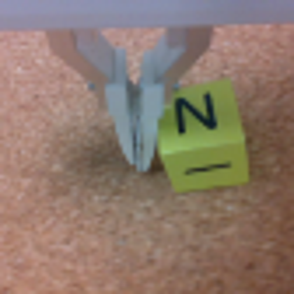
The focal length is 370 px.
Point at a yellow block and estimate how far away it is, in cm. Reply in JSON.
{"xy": [201, 138], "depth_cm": 15.8}
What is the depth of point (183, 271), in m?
0.154
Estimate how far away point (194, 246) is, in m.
0.159
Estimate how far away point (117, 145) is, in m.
0.199
